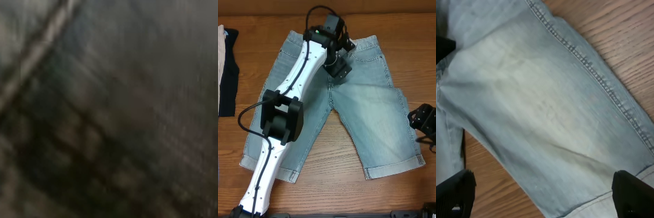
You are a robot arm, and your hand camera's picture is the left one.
Is distance camera to the spot at x=38, y=138 smaller than 20 cm?
yes
Tell me how far it is between the spot at x=46, y=169 and the spot at x=40, y=38. A rough figure will do.
3 cm
Checking: how far is the spot at x=4, y=2 from my camera right now? A rough figure will do.
10 cm
Checking: how far is the spot at x=40, y=38 from my camera right now? A rough figure will do.
10 cm
how about the spot at x=211, y=90, is it farther than 4.3 cm from the camera
yes
Work out how far the spot at x=145, y=106 is from the camera's viewpoint. A rough figure will do.
10 cm
Estimate depth: the spot at x=46, y=169. A rough figure will do.
10 cm
